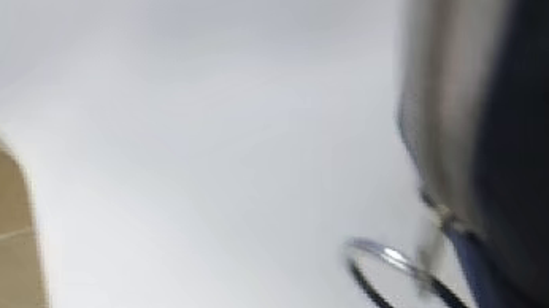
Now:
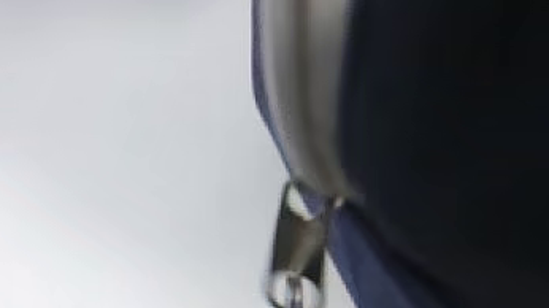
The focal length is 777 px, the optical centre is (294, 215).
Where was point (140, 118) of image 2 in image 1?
[290, 156]
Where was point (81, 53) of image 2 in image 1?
[232, 92]
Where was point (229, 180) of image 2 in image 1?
[381, 220]
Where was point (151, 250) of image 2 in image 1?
[301, 290]
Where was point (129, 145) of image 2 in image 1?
[279, 183]
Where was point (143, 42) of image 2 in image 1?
[293, 82]
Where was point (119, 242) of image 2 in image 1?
[269, 280]
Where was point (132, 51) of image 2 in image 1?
[282, 91]
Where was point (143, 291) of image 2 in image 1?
out of view
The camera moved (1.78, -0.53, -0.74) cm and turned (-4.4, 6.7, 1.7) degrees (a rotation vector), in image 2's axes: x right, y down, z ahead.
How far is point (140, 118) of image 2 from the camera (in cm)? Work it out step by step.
Same point in image 1: (290, 156)
Lens distortion: small
With the camera's turn undone = (290, 156) rotated by (4.4, -6.7, -1.7) degrees = (196, 96)
Shift in x = 196 - 140 = 56 px
Pixels from centre = 196 - 294 = -98 px
Depth = (focal length * move right - pixels from centre * move ahead) / shift = (777 * 1.78 - (-98) * (-0.74)) / 56 = (1383.06 - 72.52) / 56 = 1310.54 / 56 = 23.4 cm
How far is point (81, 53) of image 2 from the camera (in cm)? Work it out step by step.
Same point in image 1: (232, 92)
Lens distortion: small
With the camera's turn undone = (232, 92) rotated by (4.4, -6.7, -1.7) degrees = (133, 31)
Shift in x = 133 - 81 = 52 px
Pixels from centre = 133 - 294 = -161 px
Depth = (focal length * move right - pixels from centre * move ahead) / shift = (777 * 1.78 - (-161) * (-0.74)) / 52 = (1383.06 - 119.14) / 52 = 1263.92 / 52 = 24.3 cm
